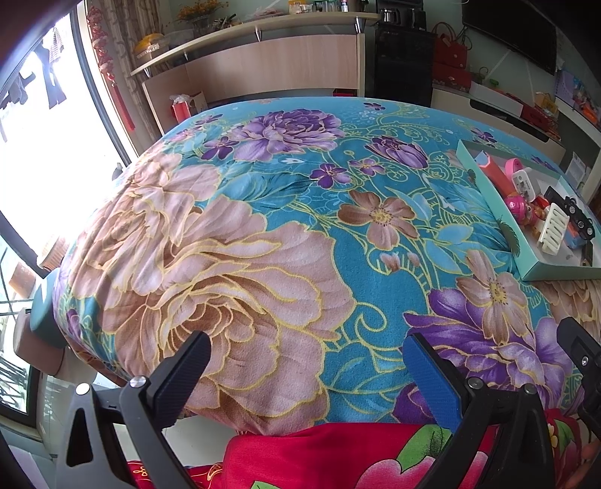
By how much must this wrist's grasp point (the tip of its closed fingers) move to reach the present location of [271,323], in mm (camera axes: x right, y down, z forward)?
(-23, 6, 25)

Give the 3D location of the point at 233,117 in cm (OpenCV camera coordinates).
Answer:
(-15.3, -31.3, 40.1)

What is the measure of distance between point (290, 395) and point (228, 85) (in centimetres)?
178.6

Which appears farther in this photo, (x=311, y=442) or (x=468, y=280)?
(x=468, y=280)

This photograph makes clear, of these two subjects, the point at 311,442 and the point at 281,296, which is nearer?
the point at 311,442

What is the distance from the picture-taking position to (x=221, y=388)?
134 mm

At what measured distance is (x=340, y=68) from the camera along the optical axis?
1.02 meters

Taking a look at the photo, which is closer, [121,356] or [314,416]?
[314,416]

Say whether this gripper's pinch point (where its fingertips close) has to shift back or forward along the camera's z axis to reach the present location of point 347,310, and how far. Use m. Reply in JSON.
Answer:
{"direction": "forward", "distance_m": 0.026}

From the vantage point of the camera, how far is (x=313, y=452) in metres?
0.10

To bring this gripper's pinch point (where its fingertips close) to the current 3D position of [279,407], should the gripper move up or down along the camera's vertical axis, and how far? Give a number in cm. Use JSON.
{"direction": "down", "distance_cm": 5.5}

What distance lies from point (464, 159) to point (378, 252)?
0.748 feet

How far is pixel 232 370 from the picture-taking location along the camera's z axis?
5.51 inches

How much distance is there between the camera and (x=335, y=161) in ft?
0.85

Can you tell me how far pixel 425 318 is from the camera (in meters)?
0.14

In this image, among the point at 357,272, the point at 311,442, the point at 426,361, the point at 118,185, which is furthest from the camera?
the point at 118,185

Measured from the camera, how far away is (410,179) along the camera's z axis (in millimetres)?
235

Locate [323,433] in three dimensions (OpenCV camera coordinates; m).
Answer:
(0.011, 0.101, 0.111)

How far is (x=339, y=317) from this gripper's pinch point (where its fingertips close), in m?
0.03

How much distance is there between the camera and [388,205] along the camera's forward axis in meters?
0.21

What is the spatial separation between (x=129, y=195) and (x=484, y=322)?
0.46 m

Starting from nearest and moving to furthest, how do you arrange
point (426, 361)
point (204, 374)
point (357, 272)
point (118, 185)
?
point (426, 361) → point (204, 374) → point (357, 272) → point (118, 185)

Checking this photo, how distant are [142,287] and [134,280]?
0.02 m

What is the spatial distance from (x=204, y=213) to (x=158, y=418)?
211mm

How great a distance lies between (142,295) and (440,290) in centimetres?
26.0

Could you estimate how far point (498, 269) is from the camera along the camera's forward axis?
0.518ft

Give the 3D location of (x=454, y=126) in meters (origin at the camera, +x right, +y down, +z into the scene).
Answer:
(0.299, -0.278, 0.328)
